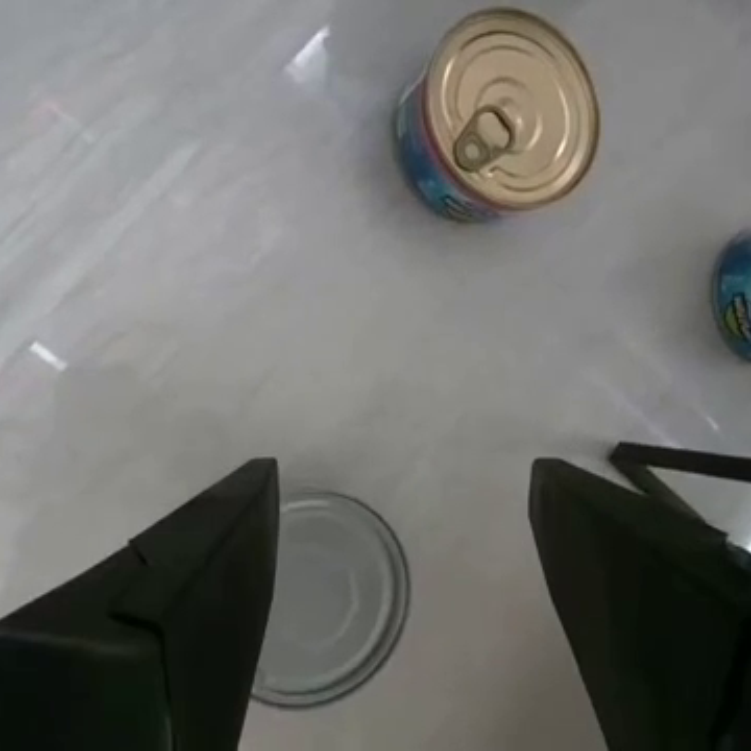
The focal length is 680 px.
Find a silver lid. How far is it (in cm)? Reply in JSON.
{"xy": [341, 595], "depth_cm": 27.0}
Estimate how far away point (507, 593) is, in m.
0.333
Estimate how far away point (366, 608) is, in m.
0.273
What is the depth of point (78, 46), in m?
0.273
